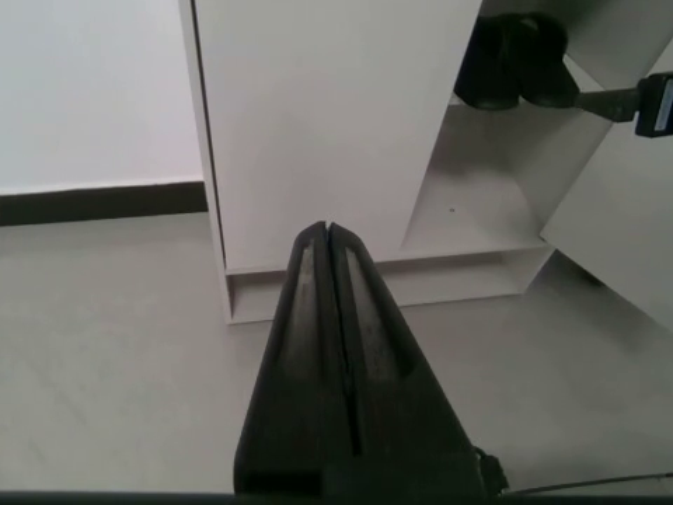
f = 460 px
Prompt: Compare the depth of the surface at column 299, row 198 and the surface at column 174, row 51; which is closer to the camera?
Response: the surface at column 299, row 198

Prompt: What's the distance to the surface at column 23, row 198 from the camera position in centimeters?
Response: 57.2 cm

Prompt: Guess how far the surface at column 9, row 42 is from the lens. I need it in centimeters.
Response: 45.1 cm

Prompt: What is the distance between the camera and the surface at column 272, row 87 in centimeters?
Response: 32.9 cm

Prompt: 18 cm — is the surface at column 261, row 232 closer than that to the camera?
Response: nope

